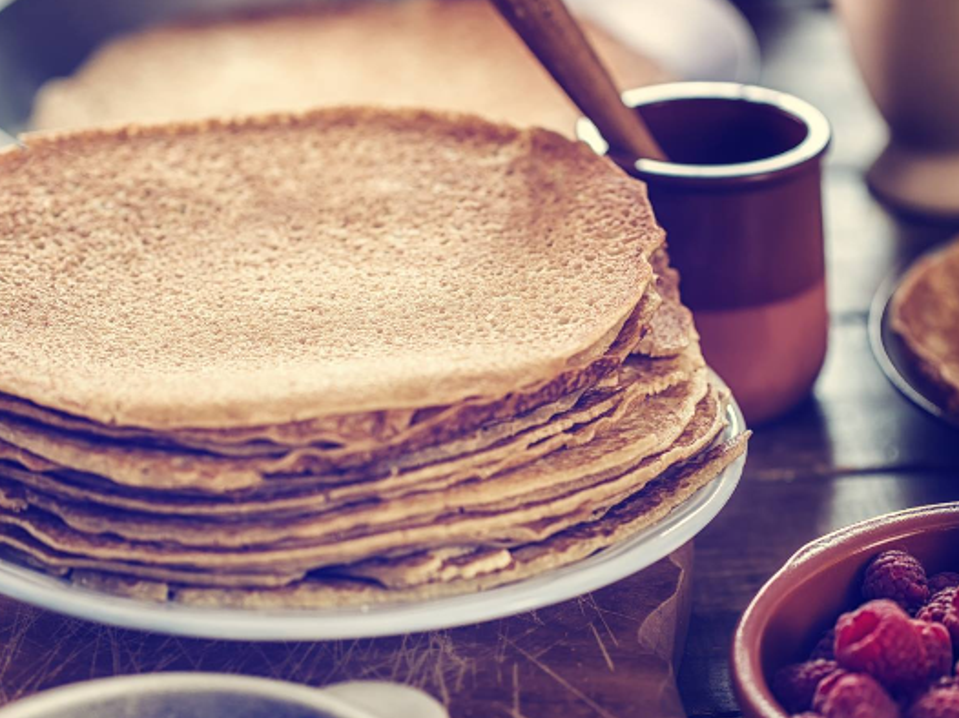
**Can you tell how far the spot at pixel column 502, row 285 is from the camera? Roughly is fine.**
The depth is 68 cm.

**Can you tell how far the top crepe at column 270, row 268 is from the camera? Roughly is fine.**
The depth is 70 cm.

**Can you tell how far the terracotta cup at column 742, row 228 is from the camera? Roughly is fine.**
The depth is 75 cm.

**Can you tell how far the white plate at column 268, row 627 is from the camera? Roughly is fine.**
The depth is 61 cm.

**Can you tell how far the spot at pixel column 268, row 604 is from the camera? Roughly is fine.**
The depth is 62 cm.

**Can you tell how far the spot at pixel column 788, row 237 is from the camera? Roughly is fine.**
The depth is 76 cm.

